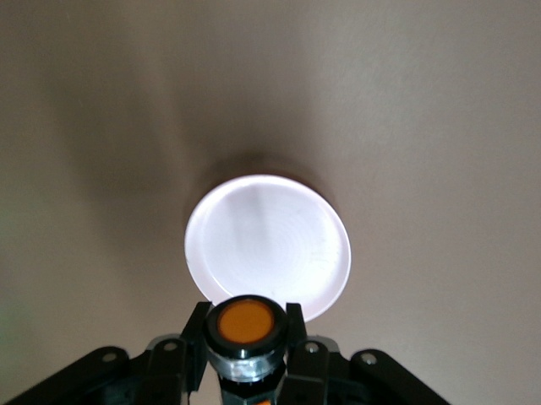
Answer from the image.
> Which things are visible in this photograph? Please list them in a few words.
A white plate and a black gripper with an orange-topped part
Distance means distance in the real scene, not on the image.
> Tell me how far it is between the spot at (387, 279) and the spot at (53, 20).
45.5 centimeters
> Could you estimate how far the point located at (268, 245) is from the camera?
37.6 centimeters
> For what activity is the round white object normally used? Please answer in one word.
Eating
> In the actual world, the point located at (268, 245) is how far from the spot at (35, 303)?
35.1 centimeters
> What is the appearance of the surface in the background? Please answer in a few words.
A plain, smooth, greyish-beige surface
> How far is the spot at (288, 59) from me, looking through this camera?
31.7 centimeters
